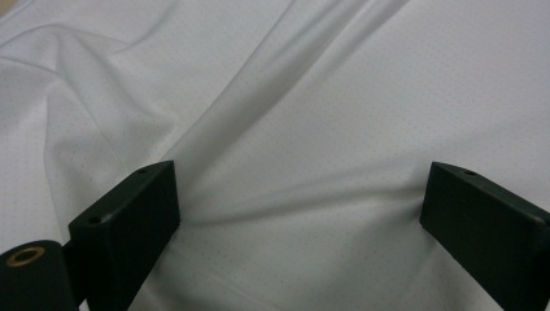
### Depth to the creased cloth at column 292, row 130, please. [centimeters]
Roughly 14.1 centimeters

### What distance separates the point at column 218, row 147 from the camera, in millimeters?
Roughly 134 millimeters

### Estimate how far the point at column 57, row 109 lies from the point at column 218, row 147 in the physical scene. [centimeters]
Roughly 8.9 centimeters

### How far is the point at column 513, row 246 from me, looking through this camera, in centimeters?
Roughly 6.7 centimeters

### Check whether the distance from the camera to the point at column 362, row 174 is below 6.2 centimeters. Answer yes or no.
No

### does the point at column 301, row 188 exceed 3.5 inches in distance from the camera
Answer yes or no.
Yes

